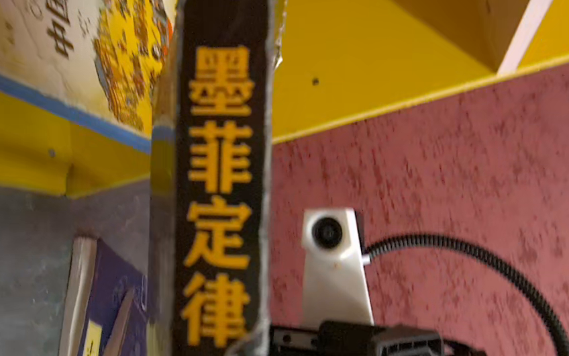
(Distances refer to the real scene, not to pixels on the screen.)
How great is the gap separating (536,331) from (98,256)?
597 mm

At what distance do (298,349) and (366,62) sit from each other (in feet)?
0.715

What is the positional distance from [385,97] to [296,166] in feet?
1.409

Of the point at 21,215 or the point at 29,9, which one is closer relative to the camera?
the point at 29,9

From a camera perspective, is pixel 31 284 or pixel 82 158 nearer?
pixel 31 284

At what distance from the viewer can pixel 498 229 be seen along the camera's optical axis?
71.5cm

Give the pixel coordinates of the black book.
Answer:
(219, 131)

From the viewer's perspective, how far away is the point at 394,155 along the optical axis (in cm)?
76.5

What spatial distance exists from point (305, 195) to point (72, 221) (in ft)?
1.401

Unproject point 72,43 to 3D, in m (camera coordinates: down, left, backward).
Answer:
(-0.078, 0.132, -0.264)

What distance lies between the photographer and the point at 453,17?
374 millimetres

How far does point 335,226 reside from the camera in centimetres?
32.0

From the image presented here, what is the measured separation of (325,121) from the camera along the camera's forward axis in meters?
0.386

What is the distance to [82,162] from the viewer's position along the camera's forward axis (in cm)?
44.2

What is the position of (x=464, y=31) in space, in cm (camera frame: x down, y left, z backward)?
(-10.4, -13.2, -37.0)

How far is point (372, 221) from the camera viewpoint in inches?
29.80

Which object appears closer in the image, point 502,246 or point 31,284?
point 31,284

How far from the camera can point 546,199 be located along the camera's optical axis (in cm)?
70.8
